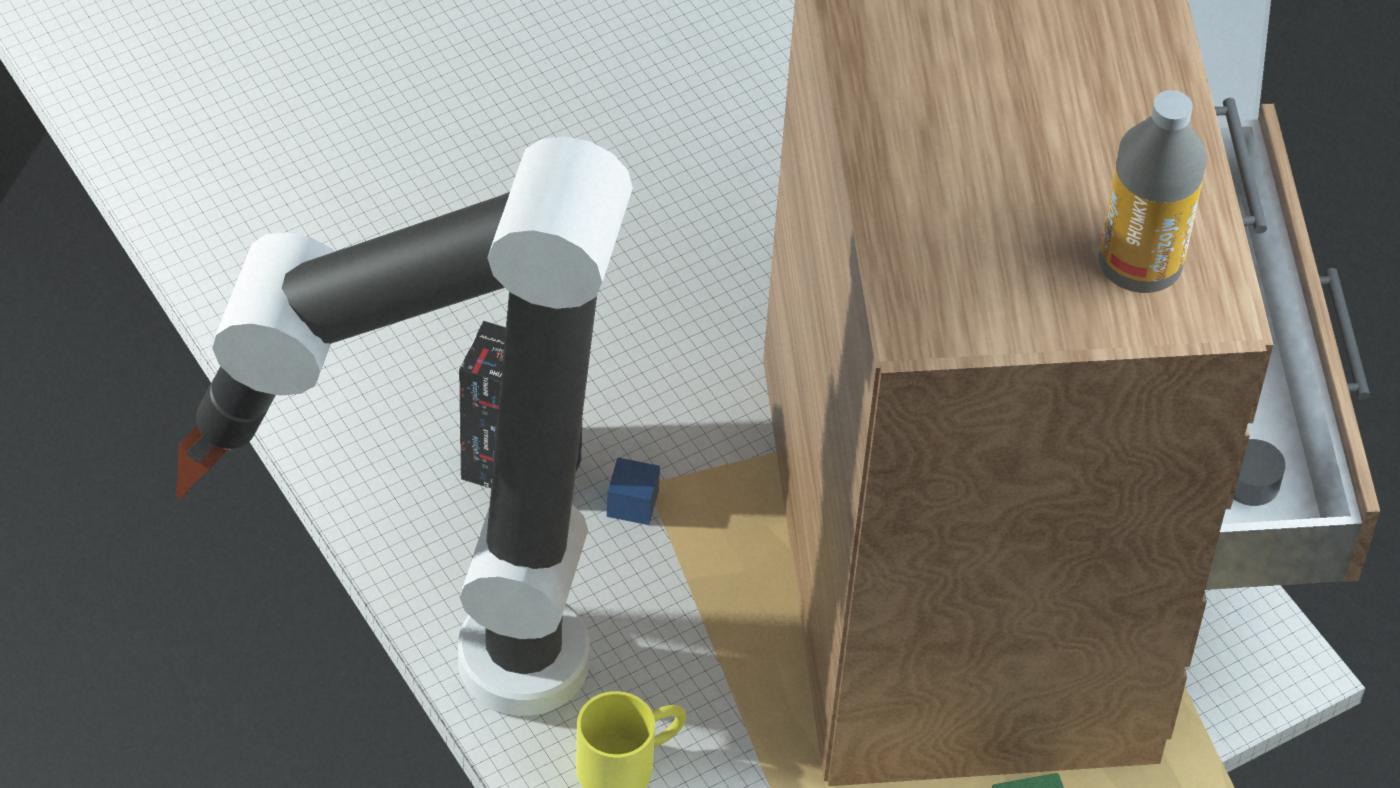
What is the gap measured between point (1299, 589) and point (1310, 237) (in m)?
0.581

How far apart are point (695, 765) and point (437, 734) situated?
112.2cm

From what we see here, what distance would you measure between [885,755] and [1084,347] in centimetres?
58.4

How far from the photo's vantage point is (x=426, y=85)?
3.990m

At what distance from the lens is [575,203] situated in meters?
2.992

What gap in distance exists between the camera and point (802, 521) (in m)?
3.536

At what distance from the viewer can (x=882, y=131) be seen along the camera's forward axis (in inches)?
123.99

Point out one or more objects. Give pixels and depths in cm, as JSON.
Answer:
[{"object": "cylinder", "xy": [1260, 474], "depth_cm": 336.3}, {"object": "bottle", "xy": [1153, 198], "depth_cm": 296.3}]

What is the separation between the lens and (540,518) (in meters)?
3.307

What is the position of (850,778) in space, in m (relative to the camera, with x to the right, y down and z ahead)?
(0.138, 0.353, 3.477)

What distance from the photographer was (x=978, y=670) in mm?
3354

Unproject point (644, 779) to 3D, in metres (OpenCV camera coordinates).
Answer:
(-0.051, 0.352, 3.460)

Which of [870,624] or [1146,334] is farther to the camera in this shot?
[870,624]

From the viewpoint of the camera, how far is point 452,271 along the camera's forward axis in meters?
3.057

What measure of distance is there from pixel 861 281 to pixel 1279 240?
1.890ft

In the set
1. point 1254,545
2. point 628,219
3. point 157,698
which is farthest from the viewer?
point 157,698

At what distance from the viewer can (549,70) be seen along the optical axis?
4010mm

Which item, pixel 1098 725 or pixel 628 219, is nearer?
pixel 1098 725
